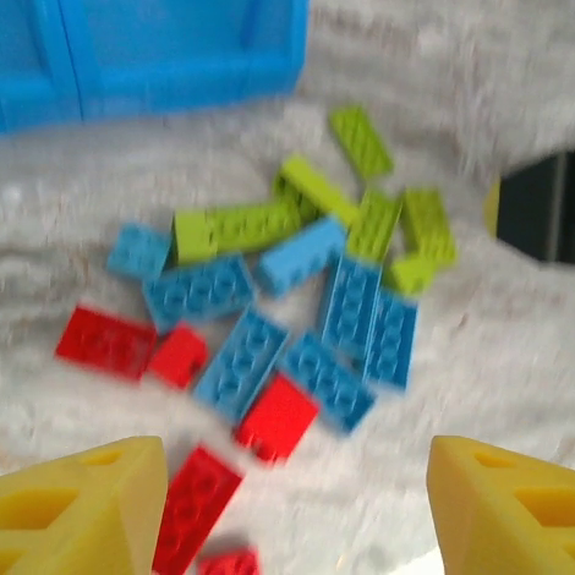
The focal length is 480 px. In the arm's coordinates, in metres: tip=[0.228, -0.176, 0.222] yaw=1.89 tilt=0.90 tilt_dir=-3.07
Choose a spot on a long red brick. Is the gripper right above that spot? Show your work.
Long red brick: at (197, 508)
Where the gripper would land: (195, 481)
Error right in the picture ≈ 0.003 m
Error up in the picture ≈ -0.014 m
Picture right, in the arm's axes = (cos(yaw), sin(yaw)) = (cos(1.89), sin(1.89)) = (-0.314, 0.949)
Picture up, in the arm's axes = (-sin(yaw), cos(yaw)) = (-0.949, -0.314)
Move = error right × picture right + error up × picture up = 0.003 × (-0.314, 0.949) + (-0.014) × (-0.949, -0.314) = (0.012, 0.007) m
Target = tip + move = (0.228, -0.176) + (0.012, 0.007) = (0.240, -0.169) m
Length of the move = √(0.012² + 0.007²) = 0.014 m
Lined up (within 0.02 m)? 0.014 < 0.02, so yes
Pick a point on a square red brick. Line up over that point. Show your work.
Square red brick: at (279, 416)
Where the gripper would land: (195, 481)
Error right in the picture ≈ 0.044 m
Error up in the picture ≈ 0.034 m
Picture right, in the arm's axes = (cos(yaw), sin(yaw)) = (cos(1.89), sin(1.89)) = (-0.314, 0.949)
Picture up, in the arm's axes = (-sin(yaw), cos(yaw)) = (-0.949, -0.314)
Move = error right × picture right + error up × picture up = 0.044 × (-0.314, 0.949) + 0.034 × (-0.949, -0.314) = (-0.046, 0.031) m
Target = tip + move = (0.228, -0.176) + (-0.046, 0.031) = (0.182, -0.145) m
Length of the move = √((-0.046)² + 0.031²) = 0.055 m
Lined up to begin with (within 0.02 m)? 0.055 ≥ 0.02, so no
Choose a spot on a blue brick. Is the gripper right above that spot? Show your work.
Blue brick: at (327, 379)
Where the gripper would land: (195, 481)
Error right in the picture ≈ 0.077 m
Error up in the picture ≈ 0.059 m
Picture right, in the arm's axes = (cos(yaw), sin(yaw)) = (cos(1.89), sin(1.89)) = (-0.314, 0.949)
Picture up, in the arm's axes = (-sin(yaw), cos(yaw)) = (-0.949, -0.314)
Move = error right × picture right + error up × picture up = 0.077 × (-0.314, 0.949) + 0.059 × (-0.949, -0.314) = (-0.080, 0.055) m
Target = tip + move = (0.228, -0.176) + (-0.080, 0.055) = (0.148, -0.121) m
Length of the move = √((-0.080)² + 0.055²) = 0.097 m
Lined up (within 0.02 m)? 0.097 ≥ 0.02, so no
